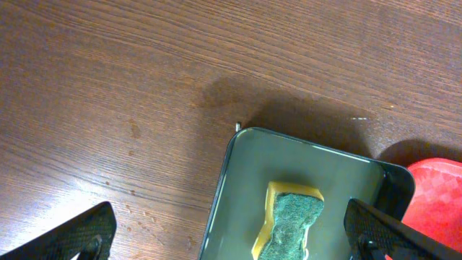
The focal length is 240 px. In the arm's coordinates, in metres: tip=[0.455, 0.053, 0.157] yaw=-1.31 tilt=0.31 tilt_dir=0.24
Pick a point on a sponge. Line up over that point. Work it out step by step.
Sponge: at (294, 206)
Where the gripper would land: (230, 139)
Offset right in the picture ≈ 0.066 m
Offset up in the picture ≈ -0.065 m
Picture right, in the arm's axes = (cos(yaw), sin(yaw)) = (cos(-1.31), sin(-1.31)) = (0.258, -0.966)
Picture up, in the arm's axes = (-sin(yaw), cos(yaw)) = (0.966, 0.258)
Move = offset right × picture right + offset up × picture up = 0.066 × (0.258, -0.966) + (-0.065) × (0.966, 0.258) = (-0.046, -0.081) m
Goal = tip + move = (0.455, 0.053) + (-0.046, -0.081) = (0.409, -0.028) m
Distance to move = √((-0.046)² + (-0.081)²) = 0.093 m
Lined up before the move (within 0.02 m)? 0.093 ≥ 0.02, so no
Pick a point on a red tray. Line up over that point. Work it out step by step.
Red tray: at (434, 213)
Where the gripper would land: (230, 139)
Offset right in the picture ≈ 0.241 m
Offset up in the picture ≈ -0.088 m
Picture right, in the arm's axes = (cos(yaw), sin(yaw)) = (cos(-1.31), sin(-1.31)) = (0.258, -0.966)
Picture up, in the arm's axes = (-sin(yaw), cos(yaw)) = (0.966, 0.258)
Move = offset right × picture right + offset up × picture up = 0.241 × (0.258, -0.966) + (-0.088) × (0.966, 0.258) = (-0.023, -0.256) m
Goal = tip + move = (0.455, 0.053) + (-0.023, -0.256) = (0.432, -0.203) m
Distance to move = √((-0.023)² + (-0.256)²) = 0.257 m
Lined up before the move (within 0.02 m)? 0.257 ≥ 0.02, so no
